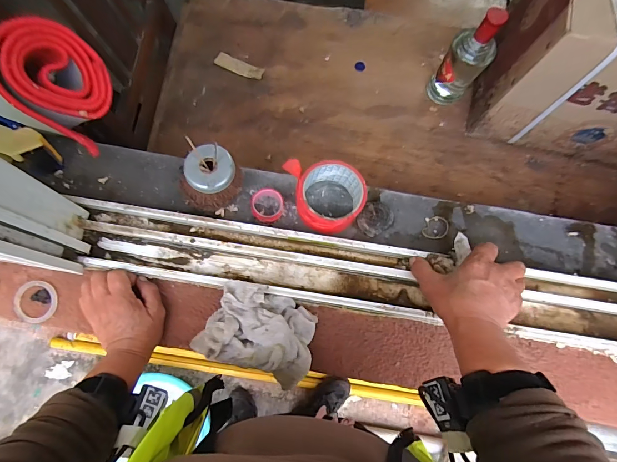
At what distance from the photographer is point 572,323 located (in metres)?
0.492

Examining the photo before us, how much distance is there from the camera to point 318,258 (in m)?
0.457

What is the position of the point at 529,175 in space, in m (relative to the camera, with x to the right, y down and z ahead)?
(0.458, -0.113, 0.784)

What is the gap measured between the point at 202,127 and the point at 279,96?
18.5 centimetres

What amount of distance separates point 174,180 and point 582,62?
0.644m

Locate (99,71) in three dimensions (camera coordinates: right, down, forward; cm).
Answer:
(-25.6, -19.5, 42.0)

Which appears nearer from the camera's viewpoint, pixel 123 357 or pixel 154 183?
pixel 123 357

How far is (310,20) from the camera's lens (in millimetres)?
853

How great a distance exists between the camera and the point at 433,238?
1.705 feet

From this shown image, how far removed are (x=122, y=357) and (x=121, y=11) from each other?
63.9 centimetres

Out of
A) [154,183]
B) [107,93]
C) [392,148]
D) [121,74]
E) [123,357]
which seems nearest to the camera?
[123,357]

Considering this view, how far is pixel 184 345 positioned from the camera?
44.1cm

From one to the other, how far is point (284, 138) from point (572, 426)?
0.660 m

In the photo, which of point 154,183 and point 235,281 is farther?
point 154,183

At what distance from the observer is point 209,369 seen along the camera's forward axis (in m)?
1.103

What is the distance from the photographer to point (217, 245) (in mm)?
446

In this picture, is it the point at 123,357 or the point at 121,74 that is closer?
the point at 123,357

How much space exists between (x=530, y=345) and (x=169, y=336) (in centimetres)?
48.5

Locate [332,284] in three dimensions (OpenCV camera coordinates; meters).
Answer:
(0.031, 0.074, 0.470)

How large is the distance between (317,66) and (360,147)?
22.0cm

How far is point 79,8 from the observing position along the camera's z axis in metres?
0.565

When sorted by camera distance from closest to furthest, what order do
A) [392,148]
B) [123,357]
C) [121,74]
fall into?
[123,357]
[121,74]
[392,148]

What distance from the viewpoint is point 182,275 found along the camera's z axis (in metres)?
0.433
